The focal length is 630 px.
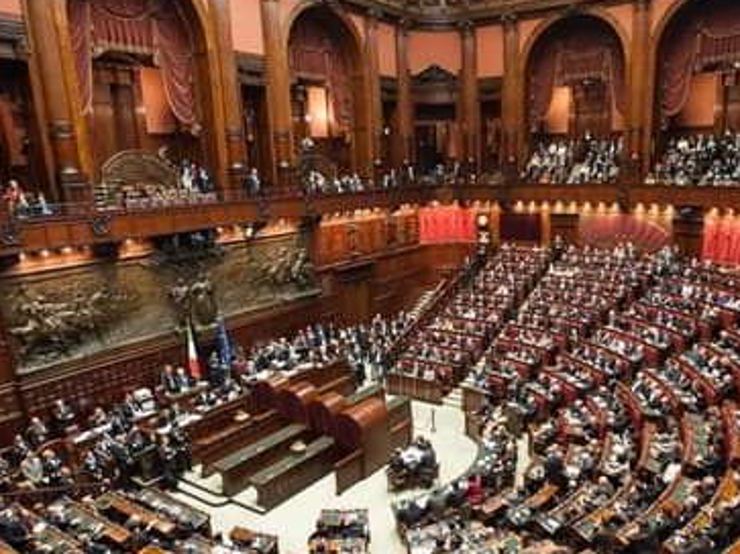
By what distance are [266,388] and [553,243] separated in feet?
39.1

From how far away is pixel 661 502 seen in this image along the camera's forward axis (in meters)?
7.50

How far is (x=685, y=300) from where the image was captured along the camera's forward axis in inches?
568

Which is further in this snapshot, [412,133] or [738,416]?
[412,133]

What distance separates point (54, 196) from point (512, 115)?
50.0ft

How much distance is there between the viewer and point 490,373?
14.3 m

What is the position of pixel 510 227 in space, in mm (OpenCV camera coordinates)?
(5176, -1799, 22615)

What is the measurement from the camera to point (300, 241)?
18.7 metres

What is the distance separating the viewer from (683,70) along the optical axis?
19567 millimetres

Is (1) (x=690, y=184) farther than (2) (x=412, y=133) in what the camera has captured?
No

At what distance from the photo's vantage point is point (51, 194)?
49.1 ft

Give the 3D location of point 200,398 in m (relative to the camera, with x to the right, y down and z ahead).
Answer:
(-3.71, 2.74, 14.34)

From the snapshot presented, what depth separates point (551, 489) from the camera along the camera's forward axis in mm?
9159

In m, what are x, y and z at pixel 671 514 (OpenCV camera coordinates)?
(3.74, 2.94, 7.18)

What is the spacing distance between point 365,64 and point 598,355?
13.3 m

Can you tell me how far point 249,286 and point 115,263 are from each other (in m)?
3.71

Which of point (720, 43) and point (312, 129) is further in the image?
point (312, 129)

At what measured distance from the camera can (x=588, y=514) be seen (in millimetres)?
8086

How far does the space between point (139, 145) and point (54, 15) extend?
4.40m

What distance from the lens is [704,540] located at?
641 centimetres

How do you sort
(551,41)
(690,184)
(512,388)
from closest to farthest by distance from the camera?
(512,388) → (690,184) → (551,41)

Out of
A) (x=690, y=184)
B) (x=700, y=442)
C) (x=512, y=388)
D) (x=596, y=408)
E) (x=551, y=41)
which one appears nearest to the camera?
(x=700, y=442)

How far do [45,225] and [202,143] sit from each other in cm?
616
